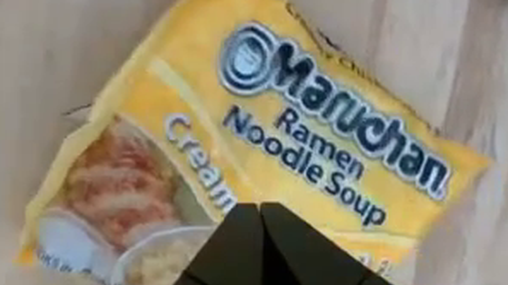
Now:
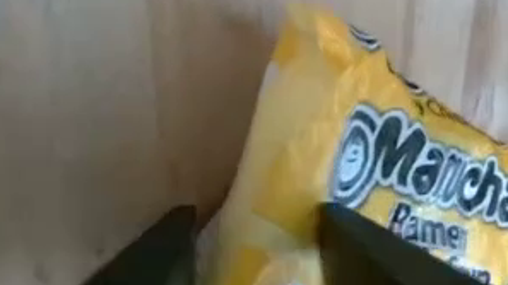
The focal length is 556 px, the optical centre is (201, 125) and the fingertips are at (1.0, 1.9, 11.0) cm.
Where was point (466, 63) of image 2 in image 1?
[454, 97]
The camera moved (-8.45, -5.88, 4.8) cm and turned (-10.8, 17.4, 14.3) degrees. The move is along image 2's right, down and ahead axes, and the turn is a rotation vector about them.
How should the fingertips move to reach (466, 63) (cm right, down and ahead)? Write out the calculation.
In image 1: (454, 97)
Lens distortion: small
Without the rotation = (454, 97) rotated by (10.8, -17.4, -14.3) degrees = (250, -42)
Shift in x = 250 - 466 = -216 px
Pixels from centre = 250 - 201 = 49 px
Depth = (focal length * move right - pixels from centre * move ahead) / shift = (556 * (-8.45) - 49 * 4.8) / (-216) = (-4698.2 - 235.2) / (-216) = -4933.4 / (-216) = 22.8 cm
Right of the camera = (x - centre x) * depth / focal length = (466 - 201) * 22.8 / 556 = 10.9 cm
Down from the camera = (y - centre y) * depth / focal length = (63 - 125) * 22.8 / 556 = -2.5 cm
From the fingertips = (right, down, depth) - fingertips = (10.9, -2.5, 22.8) - (1.0, 1.9, 11.0) = (9.9, -4.4, 11.8) cm
Between the fingers? no
